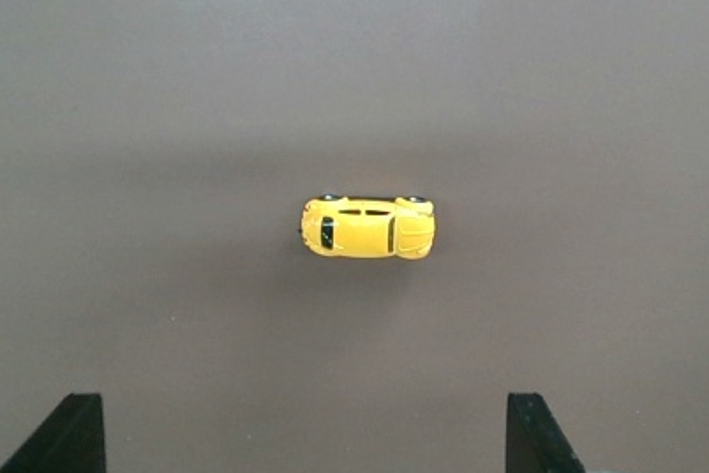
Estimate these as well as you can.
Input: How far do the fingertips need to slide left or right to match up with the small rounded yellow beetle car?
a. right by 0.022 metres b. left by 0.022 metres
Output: a.
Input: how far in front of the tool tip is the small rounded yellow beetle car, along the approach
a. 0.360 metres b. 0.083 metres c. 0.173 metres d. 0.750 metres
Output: a.
